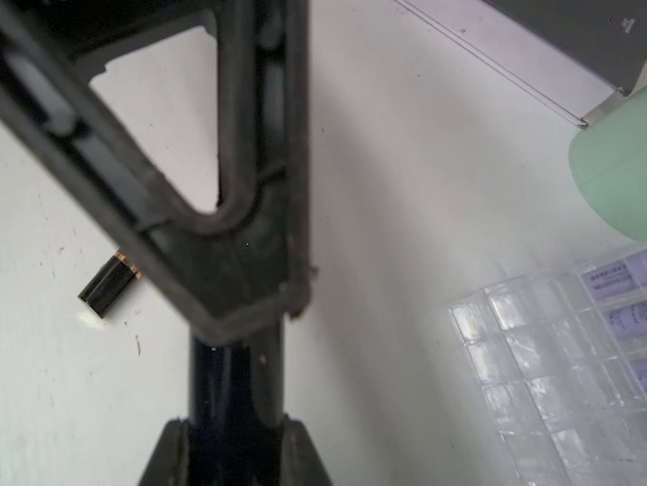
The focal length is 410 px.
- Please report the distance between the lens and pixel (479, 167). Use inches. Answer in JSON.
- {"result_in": 14}
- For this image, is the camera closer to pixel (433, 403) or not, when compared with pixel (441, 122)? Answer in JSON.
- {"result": true}
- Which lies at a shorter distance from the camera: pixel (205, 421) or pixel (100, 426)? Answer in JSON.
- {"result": "pixel (205, 421)"}
